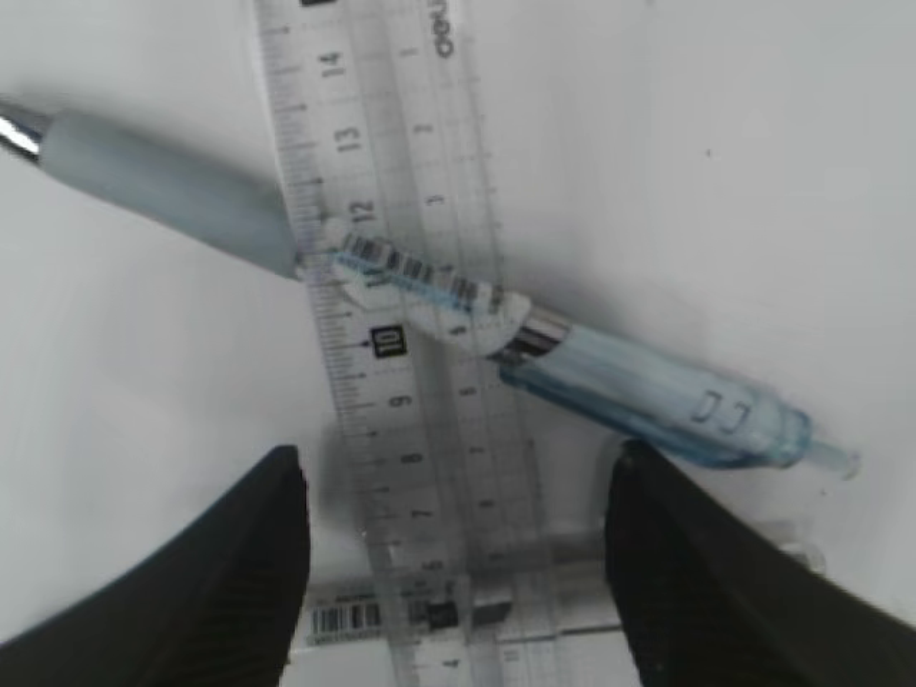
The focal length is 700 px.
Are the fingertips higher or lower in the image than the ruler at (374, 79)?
Lower
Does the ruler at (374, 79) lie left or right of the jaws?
Left
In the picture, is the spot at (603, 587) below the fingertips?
Yes
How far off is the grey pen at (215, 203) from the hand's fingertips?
Around 5.7 centimeters
